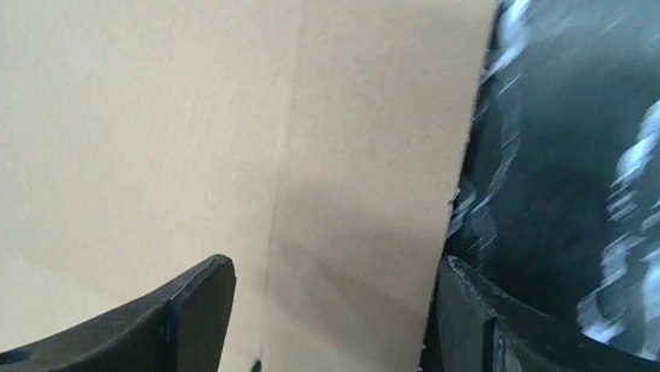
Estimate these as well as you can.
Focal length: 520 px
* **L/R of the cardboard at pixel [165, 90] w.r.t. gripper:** Left
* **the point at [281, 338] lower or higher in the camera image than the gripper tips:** Lower
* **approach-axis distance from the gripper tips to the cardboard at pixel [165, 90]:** 6.9 centimeters
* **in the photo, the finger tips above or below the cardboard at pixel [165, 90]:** Below
